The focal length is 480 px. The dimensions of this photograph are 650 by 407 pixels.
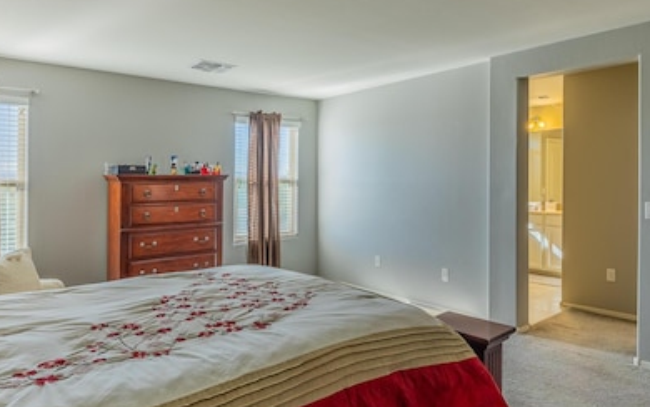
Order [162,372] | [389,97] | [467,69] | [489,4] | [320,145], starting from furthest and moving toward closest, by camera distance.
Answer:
[320,145]
[389,97]
[467,69]
[489,4]
[162,372]

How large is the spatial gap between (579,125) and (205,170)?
4.07m

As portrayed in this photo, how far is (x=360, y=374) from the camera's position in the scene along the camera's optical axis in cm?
154

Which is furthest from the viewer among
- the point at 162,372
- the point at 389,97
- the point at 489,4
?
the point at 389,97

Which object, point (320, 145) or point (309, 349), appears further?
point (320, 145)

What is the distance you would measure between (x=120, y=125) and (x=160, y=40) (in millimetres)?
1492

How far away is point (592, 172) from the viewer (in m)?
4.92

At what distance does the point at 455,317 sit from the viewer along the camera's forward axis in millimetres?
2216

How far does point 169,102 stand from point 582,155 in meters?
4.51

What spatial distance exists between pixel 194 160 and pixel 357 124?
199 centimetres

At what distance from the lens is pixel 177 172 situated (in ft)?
17.4

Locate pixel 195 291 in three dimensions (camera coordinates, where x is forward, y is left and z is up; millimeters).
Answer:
(2383, 622, -426)

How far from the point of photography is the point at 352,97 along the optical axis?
19.8 ft

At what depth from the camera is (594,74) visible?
16.1 ft

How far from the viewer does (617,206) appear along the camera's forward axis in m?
4.73

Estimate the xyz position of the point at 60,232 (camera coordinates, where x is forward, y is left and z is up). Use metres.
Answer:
(4.74, 2.50, -0.28)

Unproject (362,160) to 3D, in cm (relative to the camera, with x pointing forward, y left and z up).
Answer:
(590, -48, 52)

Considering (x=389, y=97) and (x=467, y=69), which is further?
(x=389, y=97)

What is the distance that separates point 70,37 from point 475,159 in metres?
3.63

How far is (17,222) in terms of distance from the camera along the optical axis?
454cm

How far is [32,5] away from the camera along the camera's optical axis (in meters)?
3.17

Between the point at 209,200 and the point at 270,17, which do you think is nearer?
the point at 270,17

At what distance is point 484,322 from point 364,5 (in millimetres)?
2109
